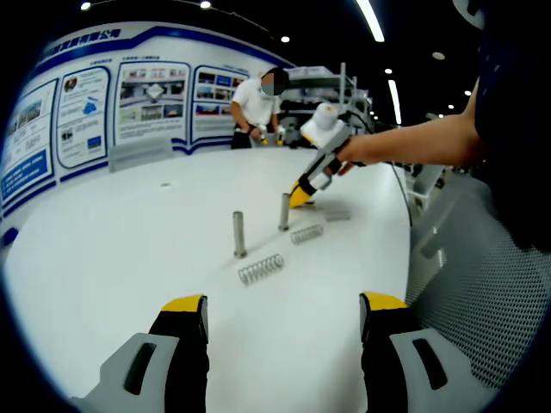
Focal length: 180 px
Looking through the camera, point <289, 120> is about 2683 millimetres away.
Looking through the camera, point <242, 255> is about 218 millimetres away.
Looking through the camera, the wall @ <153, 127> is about 1564 millimetres away.
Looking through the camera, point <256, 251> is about 232 millimetres away.
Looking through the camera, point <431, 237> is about 224 millimetres away.
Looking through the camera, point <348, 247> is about 252 millimetres away.
